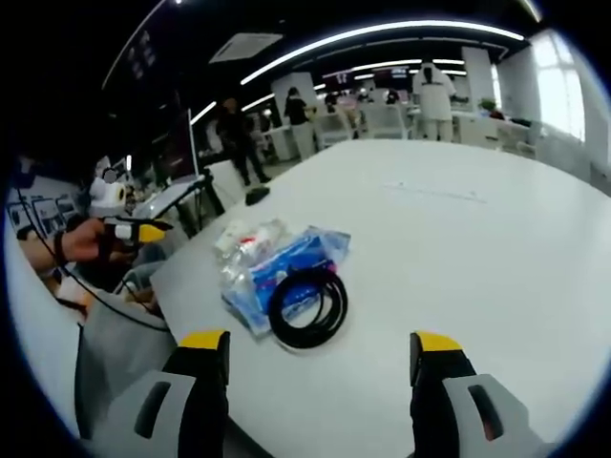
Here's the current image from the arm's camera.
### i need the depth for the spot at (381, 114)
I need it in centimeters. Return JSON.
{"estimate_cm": 212.0}

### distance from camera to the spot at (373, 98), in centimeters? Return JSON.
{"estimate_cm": 256.0}

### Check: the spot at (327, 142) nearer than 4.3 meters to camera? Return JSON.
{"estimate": true}

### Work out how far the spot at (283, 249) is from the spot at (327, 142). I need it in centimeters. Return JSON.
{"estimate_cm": 284.5}

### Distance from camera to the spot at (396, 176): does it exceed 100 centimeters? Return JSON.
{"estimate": false}

